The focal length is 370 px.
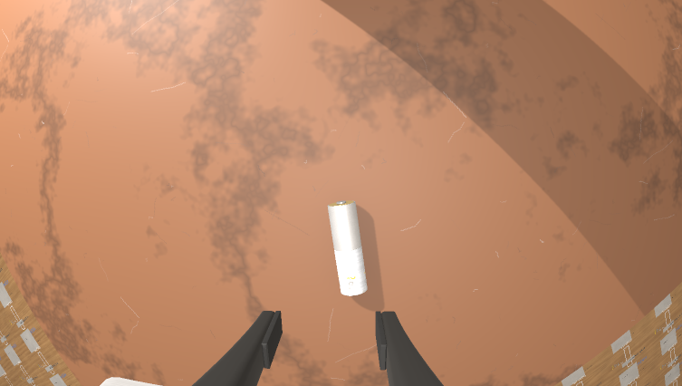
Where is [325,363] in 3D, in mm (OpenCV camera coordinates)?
(-14, 151, 307)

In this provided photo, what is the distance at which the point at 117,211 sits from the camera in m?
0.30

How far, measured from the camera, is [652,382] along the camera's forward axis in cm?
98.1

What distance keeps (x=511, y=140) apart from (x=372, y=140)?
11.2cm

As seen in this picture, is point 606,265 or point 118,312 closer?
point 606,265

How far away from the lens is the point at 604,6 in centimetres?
25.7

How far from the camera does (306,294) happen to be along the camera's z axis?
0.30 metres

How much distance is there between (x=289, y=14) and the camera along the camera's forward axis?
27.2 cm

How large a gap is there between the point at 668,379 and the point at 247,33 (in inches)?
71.43

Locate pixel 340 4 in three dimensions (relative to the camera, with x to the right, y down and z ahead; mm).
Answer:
(-1, -148, 269)

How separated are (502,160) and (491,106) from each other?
0.145 ft

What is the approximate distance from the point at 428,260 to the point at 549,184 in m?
0.12

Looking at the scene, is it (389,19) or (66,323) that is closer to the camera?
(389,19)

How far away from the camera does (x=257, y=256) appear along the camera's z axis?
0.30m

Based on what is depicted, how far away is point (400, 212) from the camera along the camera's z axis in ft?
0.94

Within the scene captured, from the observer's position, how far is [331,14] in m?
0.27

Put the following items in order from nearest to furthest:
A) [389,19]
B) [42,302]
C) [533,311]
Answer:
[389,19] < [533,311] < [42,302]
